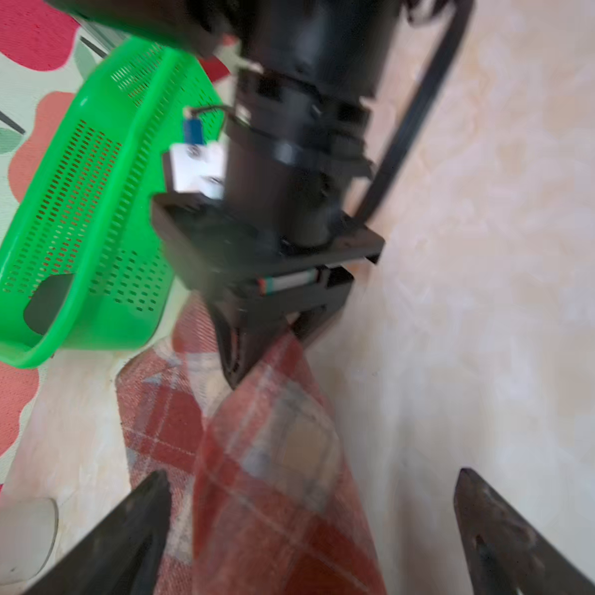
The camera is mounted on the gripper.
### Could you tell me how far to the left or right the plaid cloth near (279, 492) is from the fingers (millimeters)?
From here, 15 millimeters left.

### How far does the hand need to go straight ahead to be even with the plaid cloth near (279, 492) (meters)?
About 0.032 meters along the axis.

